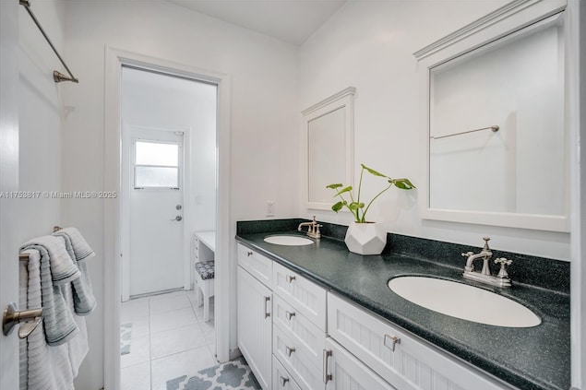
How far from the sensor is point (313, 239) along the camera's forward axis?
1.87 metres

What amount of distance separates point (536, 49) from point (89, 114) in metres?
2.15

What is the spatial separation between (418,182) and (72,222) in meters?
1.91

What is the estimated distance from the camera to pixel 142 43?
1.67 m

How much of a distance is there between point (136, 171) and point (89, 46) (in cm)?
172

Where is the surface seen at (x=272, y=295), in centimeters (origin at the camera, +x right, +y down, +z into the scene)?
(-11, 54, 140)

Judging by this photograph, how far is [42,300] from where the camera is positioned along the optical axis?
2.87ft

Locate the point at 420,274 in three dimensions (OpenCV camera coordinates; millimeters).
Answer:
(513, 320, 1045)

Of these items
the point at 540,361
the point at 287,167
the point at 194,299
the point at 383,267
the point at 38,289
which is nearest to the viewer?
the point at 540,361

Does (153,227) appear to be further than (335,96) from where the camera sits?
Yes

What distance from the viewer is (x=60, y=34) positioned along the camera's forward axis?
1.41m

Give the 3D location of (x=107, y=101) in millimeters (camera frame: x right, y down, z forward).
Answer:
(-1106, -555, 1554)

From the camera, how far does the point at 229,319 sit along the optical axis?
1.91 meters

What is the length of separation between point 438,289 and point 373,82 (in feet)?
3.83

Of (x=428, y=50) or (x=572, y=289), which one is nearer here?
(x=572, y=289)

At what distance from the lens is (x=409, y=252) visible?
4.29 ft

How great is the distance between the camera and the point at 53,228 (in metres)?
1.32

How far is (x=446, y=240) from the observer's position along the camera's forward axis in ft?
3.85

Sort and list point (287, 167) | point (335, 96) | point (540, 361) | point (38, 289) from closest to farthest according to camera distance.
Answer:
point (540, 361)
point (38, 289)
point (335, 96)
point (287, 167)

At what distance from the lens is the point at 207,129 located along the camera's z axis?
3.25 metres

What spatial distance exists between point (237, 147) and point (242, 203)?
0.42 meters

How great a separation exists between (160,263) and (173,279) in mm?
259

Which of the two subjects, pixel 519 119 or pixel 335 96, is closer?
pixel 519 119
